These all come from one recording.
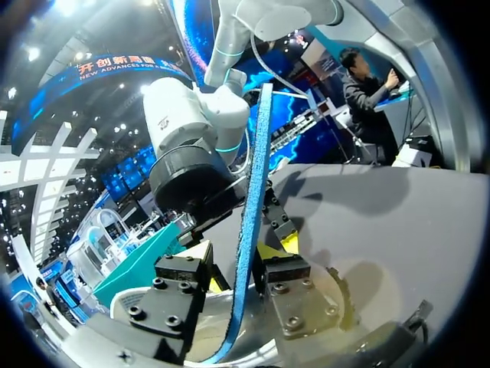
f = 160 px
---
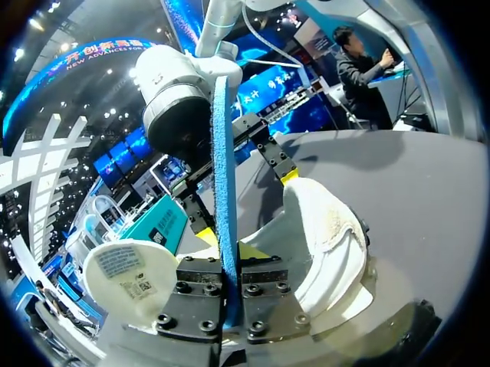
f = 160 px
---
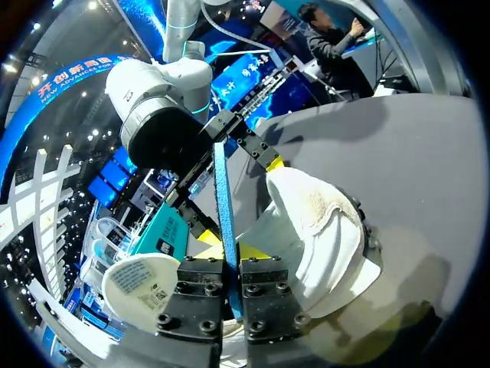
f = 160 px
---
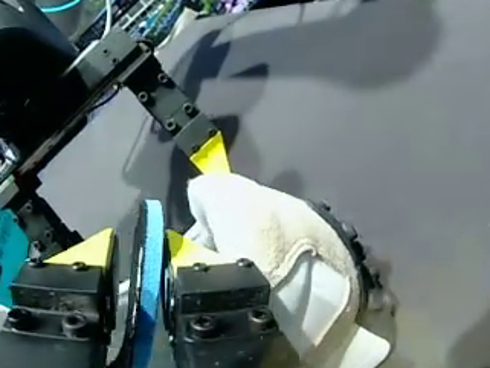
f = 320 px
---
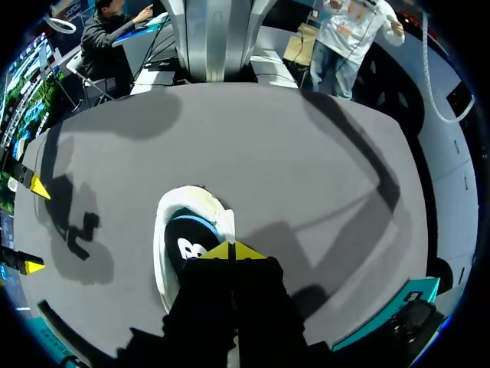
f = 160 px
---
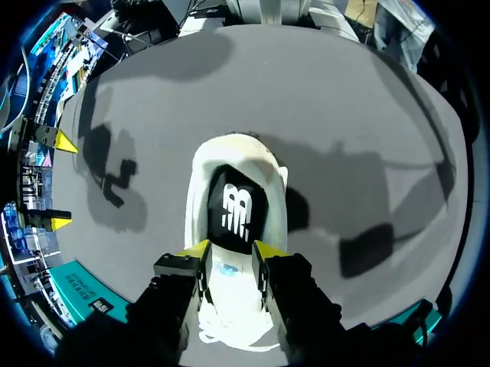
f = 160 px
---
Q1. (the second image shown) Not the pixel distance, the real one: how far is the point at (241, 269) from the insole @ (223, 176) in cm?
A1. 5cm

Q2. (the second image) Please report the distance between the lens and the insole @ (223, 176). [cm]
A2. 8cm

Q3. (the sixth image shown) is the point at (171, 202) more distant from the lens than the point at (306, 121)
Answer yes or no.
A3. yes

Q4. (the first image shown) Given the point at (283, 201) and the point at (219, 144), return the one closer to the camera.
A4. the point at (219, 144)

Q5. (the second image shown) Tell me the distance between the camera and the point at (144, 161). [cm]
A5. 516cm

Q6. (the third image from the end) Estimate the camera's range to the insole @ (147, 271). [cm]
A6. 10cm

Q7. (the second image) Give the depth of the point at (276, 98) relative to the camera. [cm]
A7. 216cm

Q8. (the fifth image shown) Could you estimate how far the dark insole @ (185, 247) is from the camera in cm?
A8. 14cm

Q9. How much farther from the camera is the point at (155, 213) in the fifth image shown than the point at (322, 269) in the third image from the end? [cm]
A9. 11cm

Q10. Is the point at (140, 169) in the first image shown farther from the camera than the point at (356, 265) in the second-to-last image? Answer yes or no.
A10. yes

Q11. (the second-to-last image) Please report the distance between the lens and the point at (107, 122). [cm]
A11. 25cm

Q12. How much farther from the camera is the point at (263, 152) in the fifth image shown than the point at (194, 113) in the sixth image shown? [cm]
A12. 6cm

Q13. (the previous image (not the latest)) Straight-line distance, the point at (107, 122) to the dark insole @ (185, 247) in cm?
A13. 33cm

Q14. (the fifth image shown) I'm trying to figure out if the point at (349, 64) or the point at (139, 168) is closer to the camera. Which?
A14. the point at (139, 168)

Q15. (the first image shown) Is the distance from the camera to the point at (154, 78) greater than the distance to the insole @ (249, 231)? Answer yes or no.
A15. yes

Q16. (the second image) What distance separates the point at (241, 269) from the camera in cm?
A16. 7cm

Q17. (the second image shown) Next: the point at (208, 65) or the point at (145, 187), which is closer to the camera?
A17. the point at (208, 65)

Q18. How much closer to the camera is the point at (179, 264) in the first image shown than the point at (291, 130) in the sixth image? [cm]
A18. 12cm

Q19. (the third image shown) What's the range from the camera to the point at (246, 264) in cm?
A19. 8cm

